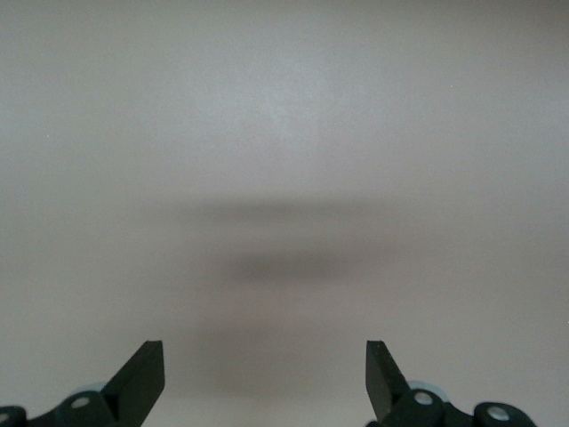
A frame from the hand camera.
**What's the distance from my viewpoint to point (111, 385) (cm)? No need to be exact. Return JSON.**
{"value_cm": 12}

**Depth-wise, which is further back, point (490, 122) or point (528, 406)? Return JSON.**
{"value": "point (528, 406)"}

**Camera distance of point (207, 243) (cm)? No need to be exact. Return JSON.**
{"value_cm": 51}

